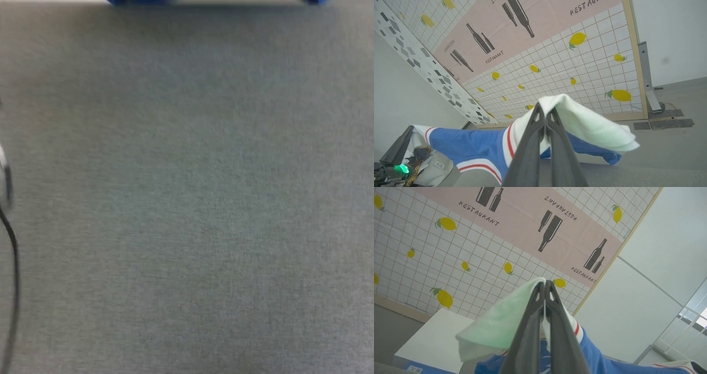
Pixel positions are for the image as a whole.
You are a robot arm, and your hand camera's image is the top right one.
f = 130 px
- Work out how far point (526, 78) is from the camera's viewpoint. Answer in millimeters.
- Around 813 mm.
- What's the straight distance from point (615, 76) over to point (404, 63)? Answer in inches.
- Around 85.3 in.
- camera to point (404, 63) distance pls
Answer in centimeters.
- Around 145.2 cm.
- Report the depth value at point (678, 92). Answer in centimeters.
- Around 69.8 cm.
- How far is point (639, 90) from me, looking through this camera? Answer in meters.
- Around 0.604 m.
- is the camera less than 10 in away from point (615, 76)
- No.
